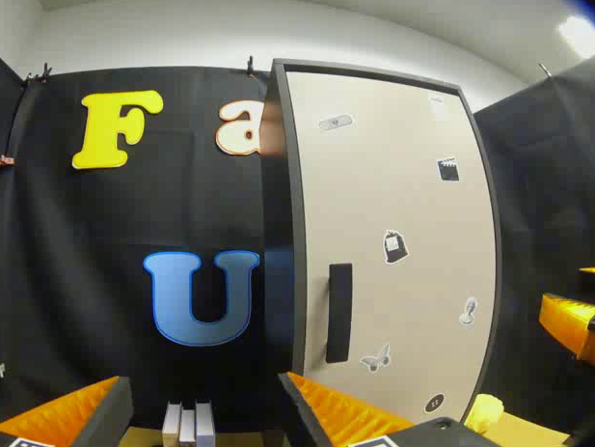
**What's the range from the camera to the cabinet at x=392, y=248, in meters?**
Around 0.438 meters.

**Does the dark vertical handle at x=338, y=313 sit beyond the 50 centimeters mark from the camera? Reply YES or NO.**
NO

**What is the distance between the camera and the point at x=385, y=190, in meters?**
I'd say 0.452 meters.

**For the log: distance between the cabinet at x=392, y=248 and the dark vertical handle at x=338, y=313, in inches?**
Around 5.3 inches, point to point.

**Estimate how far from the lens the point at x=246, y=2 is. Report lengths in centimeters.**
Roughly 111.3 centimeters from the viewpoint.

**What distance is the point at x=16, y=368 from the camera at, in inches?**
20.6 inches.

